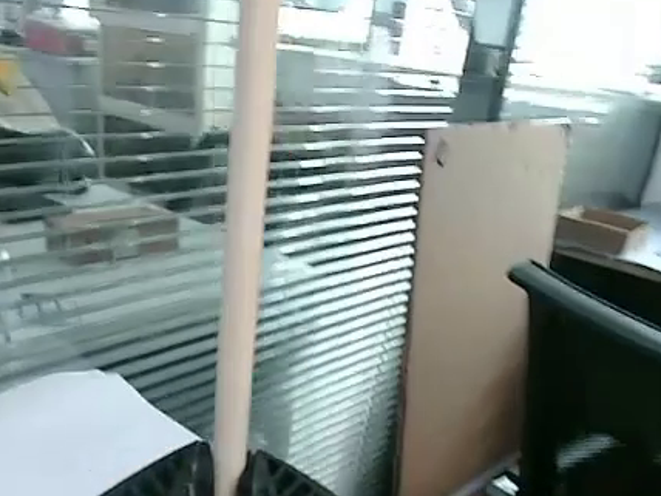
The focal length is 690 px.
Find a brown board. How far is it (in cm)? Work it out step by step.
Position in the image: (491, 178)
Opposite edges: (459, 485), (498, 124)
Apparent size = sqrt((498 - 459)^2 + (485 - 124)^2) = 363 px
True size: about 65.9 cm
Distance from the camera = focal length * true size / apparent size = 690 * 65.9 / 363 = 125.3 cm
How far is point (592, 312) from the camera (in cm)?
53.6
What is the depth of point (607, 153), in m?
1.535
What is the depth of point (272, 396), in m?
1.056
